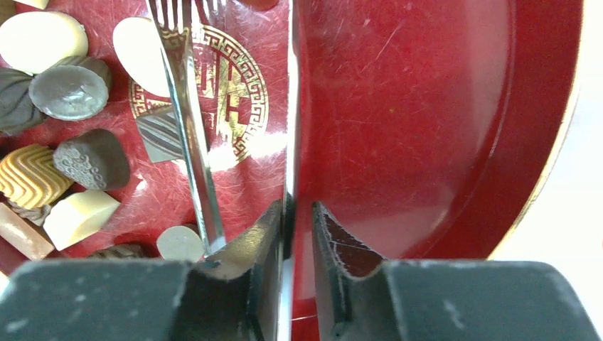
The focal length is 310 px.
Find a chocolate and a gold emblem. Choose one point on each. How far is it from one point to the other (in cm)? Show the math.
Chocolate: pixel (91, 160), depth ~ 14.9 cm
Gold emblem: pixel (231, 84), depth ~ 14.2 cm
Offset in the image plane ~ 7.8 cm
Depth offset = 14.9 - 14.2 = 0.7 cm
Distance = sqrt(offset in the image plane**2 + depth offset**2) = sqrt(7.8**2 + 0.7**2) = 7.8 cm
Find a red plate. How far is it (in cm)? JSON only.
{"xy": [438, 77], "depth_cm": 13.2}
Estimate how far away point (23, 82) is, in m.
0.14
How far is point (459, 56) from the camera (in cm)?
12.8
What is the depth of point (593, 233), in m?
0.15
